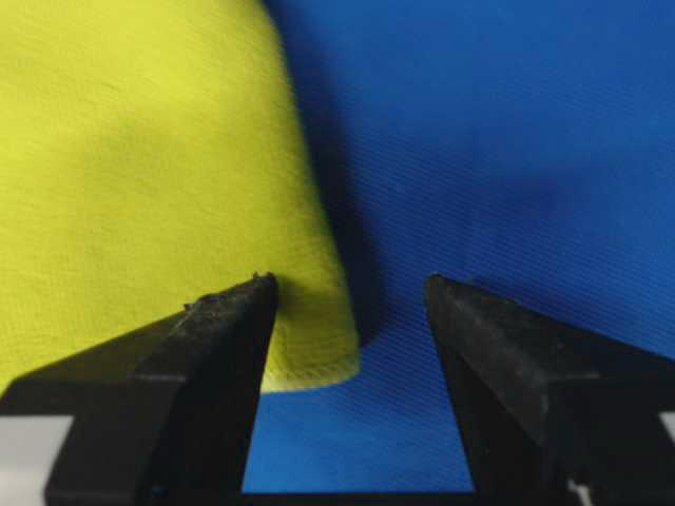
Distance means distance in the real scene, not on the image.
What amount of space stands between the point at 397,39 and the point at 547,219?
2.38 inches

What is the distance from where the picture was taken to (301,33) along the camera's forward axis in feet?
0.590

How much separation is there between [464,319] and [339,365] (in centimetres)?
5.2

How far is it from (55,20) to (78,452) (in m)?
0.143

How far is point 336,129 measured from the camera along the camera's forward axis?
0.589ft

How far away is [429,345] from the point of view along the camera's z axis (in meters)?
0.180

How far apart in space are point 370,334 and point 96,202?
0.080 metres

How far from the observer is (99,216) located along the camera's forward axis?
7.04 inches

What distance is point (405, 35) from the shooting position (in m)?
0.177

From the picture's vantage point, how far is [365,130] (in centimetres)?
17.9

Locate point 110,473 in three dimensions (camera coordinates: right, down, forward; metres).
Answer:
(-0.025, 0.024, 0.077)

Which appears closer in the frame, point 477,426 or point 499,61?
point 477,426

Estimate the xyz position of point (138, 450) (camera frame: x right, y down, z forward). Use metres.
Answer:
(-0.022, 0.021, 0.078)

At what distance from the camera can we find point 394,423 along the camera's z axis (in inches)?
7.22

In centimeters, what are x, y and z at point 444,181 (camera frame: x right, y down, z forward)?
(2.9, -2.1, 17.7)

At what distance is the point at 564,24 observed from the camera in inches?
6.80

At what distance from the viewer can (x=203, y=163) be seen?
0.176m

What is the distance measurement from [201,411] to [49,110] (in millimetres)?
117

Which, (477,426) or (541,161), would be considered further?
(541,161)

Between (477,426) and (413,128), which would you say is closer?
(477,426)

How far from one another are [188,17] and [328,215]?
0.062 m
